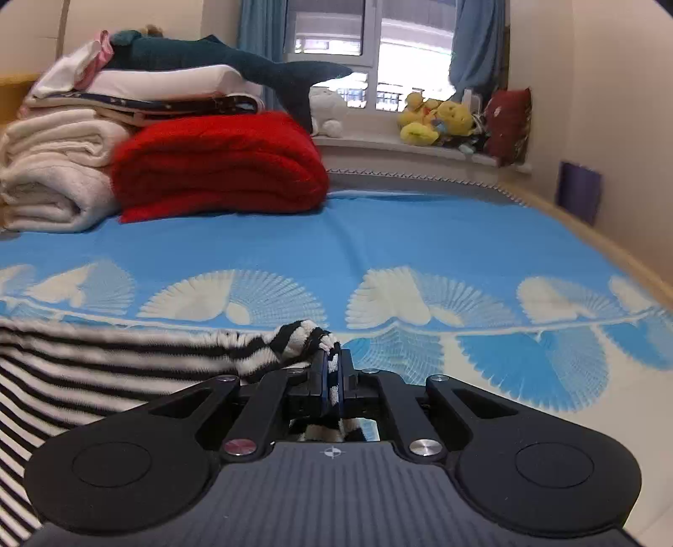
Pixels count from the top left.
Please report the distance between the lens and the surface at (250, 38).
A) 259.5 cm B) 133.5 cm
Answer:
B)
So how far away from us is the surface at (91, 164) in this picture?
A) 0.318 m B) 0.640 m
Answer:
B)
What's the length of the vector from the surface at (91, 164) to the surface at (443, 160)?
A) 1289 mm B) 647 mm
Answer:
A)
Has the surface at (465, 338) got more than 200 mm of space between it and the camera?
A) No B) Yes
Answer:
B)
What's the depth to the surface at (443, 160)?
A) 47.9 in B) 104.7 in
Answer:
A)
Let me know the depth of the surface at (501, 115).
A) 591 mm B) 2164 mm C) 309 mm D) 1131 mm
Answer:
D)
